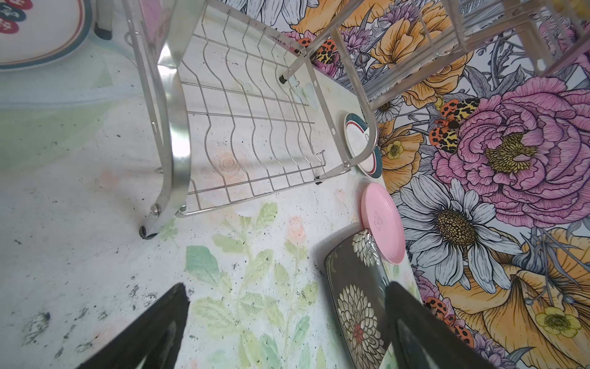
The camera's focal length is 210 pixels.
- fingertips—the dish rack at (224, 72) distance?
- 35.4 centimetres
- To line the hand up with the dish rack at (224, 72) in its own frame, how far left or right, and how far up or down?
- 10.9 centimetres to the left / 8.0 centimetres up
